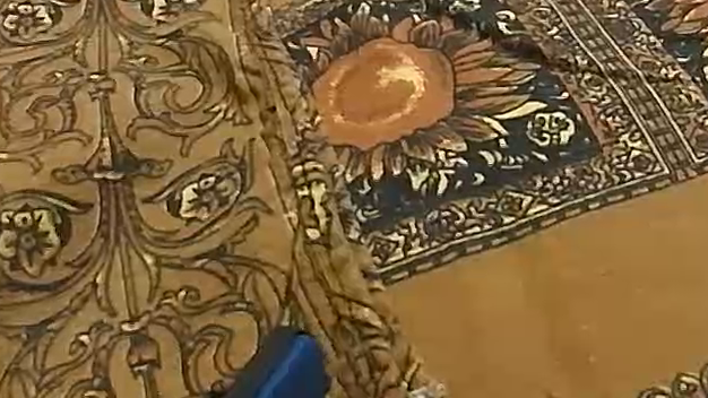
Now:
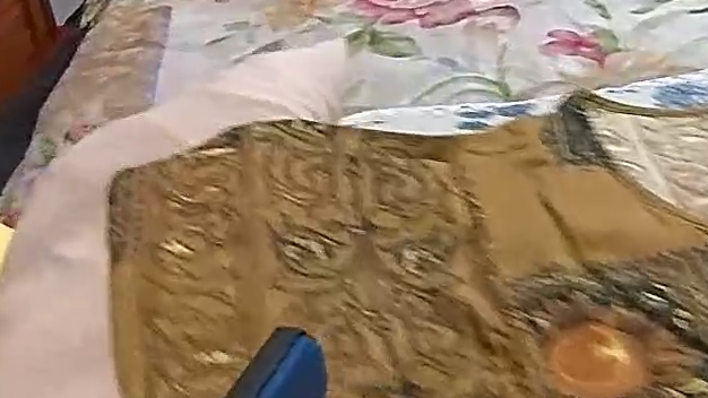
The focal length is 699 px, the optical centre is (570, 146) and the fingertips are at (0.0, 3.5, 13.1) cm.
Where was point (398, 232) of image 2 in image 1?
out of view
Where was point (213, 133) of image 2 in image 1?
out of view
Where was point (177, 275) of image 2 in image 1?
out of view
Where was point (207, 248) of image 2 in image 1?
out of view
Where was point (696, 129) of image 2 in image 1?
out of view
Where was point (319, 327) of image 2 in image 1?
[24, 103]
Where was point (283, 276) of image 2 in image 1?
out of view
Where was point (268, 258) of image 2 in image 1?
out of view
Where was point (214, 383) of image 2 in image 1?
out of view
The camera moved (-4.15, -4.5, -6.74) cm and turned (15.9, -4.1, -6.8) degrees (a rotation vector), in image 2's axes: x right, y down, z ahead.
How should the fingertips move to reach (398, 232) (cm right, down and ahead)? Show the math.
Match in image 1: out of view, so can't triangulate
Estimated depth ≈ 25.8 cm
Right of the camera ≈ -6.5 cm
Down from the camera ≈ 3.3 cm
Offset = (right, down, depth) - fingertips = (-6.5, 3.3, 25.8) - (0.0, 3.5, 13.1) = (-6.5, -0.2, 12.7) cm
Between the fingers? no
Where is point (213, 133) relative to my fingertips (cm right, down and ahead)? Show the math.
Match in image 1: out of view, so can't triangulate
Estimated depth ≈ 25.0 cm
Right of the camera ≈ -14.1 cm
Down from the camera ≈ -0.5 cm
Offset = (right, down, depth) - fingertips = (-14.1, -0.5, 25.0) - (0.0, 3.5, 13.1) = (-14.1, -4.0, 11.9) cm
Between the fingers? no
